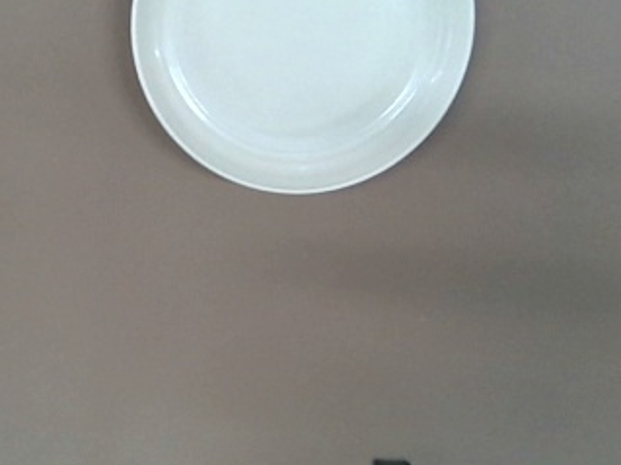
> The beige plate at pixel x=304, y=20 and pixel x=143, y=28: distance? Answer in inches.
Around 3.8 in.
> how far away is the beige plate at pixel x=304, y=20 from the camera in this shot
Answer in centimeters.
That's 45.2 cm.
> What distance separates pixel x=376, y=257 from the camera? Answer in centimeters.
The camera is 52.1 cm from pixel x=376, y=257.
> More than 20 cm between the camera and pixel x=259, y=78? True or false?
true
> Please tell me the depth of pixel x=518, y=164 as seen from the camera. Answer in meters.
Maybe 0.504 m.
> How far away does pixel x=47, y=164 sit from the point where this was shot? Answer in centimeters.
47.6 cm.
